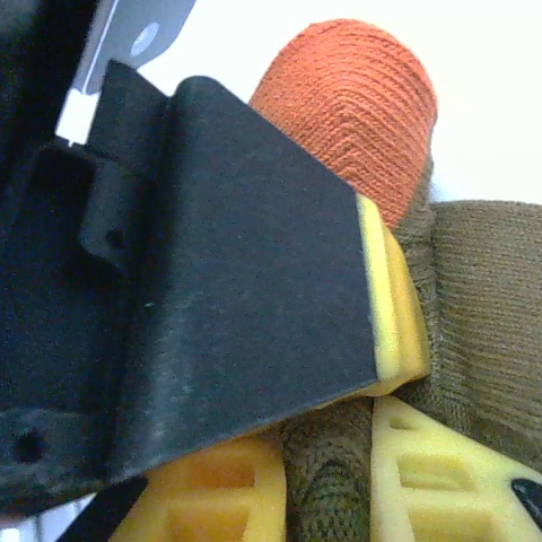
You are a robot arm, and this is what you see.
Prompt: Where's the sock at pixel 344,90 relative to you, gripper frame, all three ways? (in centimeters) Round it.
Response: 0 to the right; 7 up; 2 forward

